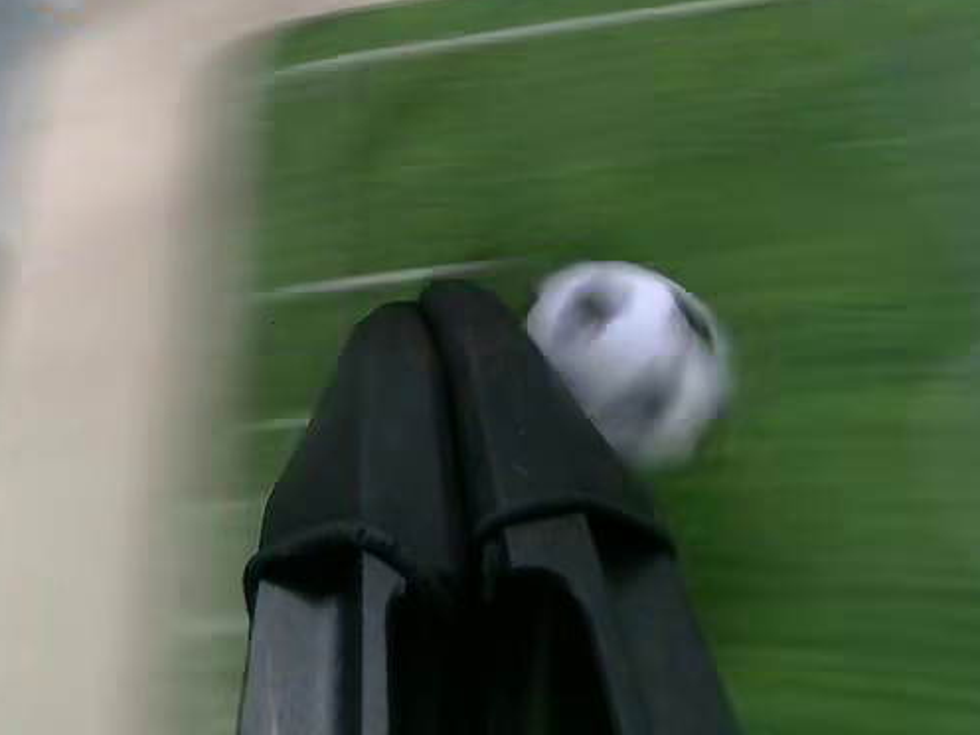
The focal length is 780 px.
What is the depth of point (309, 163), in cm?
12.4
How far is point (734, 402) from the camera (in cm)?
9.0
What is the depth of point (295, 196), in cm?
12.1
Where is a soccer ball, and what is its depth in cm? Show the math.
Position in the image: (641, 350)
Endpoints: (575, 265), (703, 436)
Size in the image = √((703 - 575)² + (436 - 265)²) = 214 px
True size ≈ 2.4 cm
Distance = focal length × true size / size in the image = 780 × 2.4 / 214 = 8.7 cm
